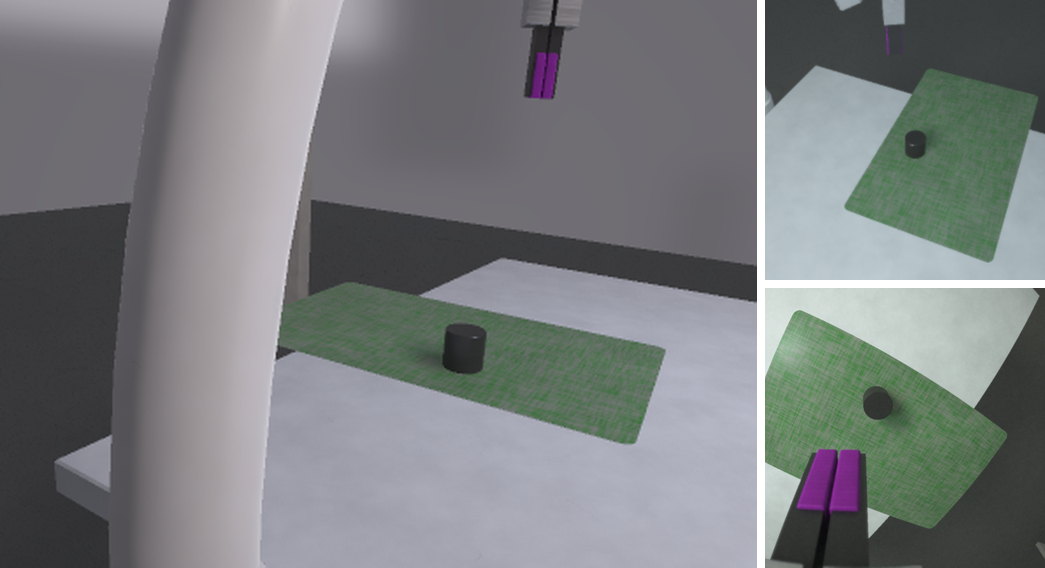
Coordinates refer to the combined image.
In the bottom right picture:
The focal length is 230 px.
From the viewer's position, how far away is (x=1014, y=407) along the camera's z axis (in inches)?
46.40

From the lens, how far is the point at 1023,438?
127.4cm

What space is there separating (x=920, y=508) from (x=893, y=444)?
0.613 ft

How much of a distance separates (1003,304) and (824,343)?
1.116 ft

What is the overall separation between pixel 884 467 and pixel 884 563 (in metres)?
1.413

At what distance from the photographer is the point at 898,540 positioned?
1.414 m

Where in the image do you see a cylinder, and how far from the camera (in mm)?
(877, 403), 352 mm

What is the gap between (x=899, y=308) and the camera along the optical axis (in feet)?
1.124

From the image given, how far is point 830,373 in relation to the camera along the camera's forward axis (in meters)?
0.361

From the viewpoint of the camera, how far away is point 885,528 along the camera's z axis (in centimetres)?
134.3

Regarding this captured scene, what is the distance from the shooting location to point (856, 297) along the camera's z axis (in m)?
0.322

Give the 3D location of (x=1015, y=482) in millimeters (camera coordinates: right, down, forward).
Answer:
(764, 364, 1409)

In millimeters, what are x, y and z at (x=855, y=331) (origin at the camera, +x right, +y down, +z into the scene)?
(-76, -159, 344)

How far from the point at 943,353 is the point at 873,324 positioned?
13.2 cm

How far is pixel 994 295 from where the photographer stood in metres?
0.360
